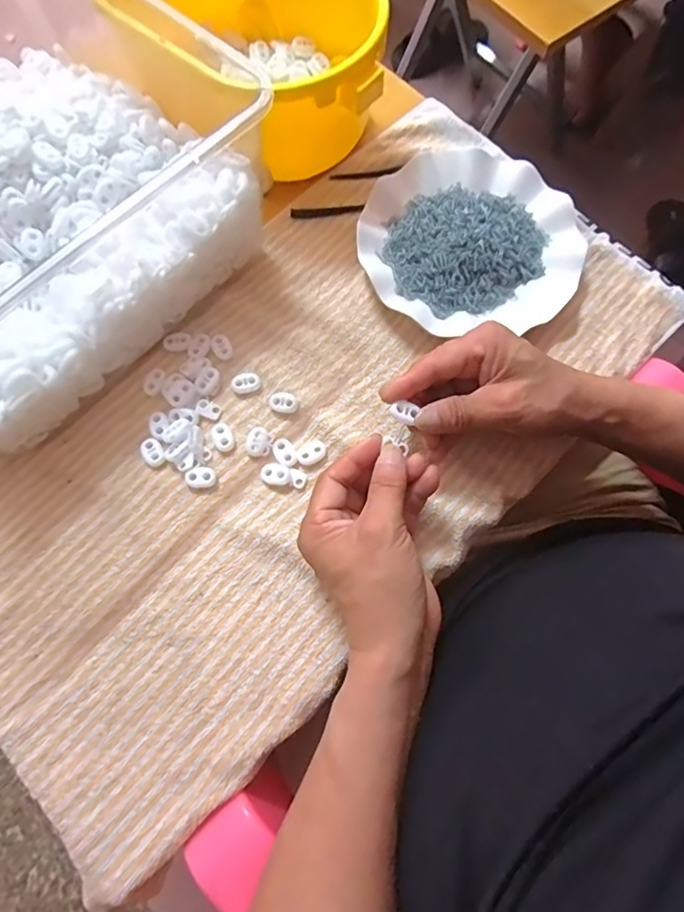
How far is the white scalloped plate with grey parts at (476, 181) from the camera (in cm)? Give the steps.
Edge pixels: (356, 241), (588, 243)
Physical size: about 19.6 cm
Size in the image = sqrt((588 - 356)^2 + (243 - 241)^2) = 232 px
Focal length: about 500 px
Distance from the camera = focal length * physical size / size in the image = 500 * 19.6 / 232 = 42.2 cm
